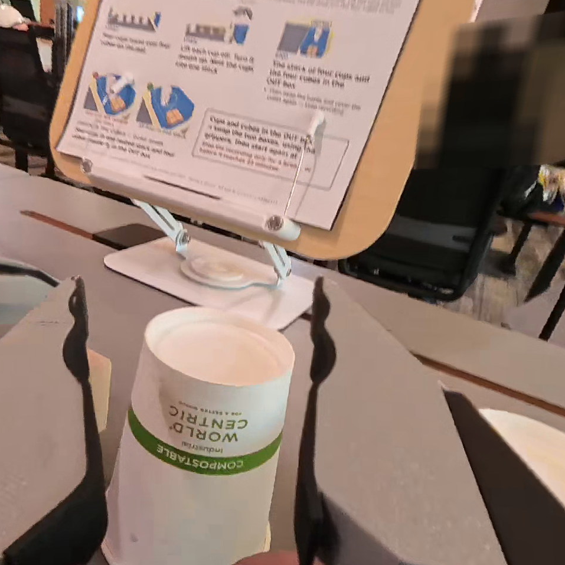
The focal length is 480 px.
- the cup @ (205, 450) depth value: 17 cm
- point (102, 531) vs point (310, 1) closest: Point (102, 531)
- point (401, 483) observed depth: 7 cm
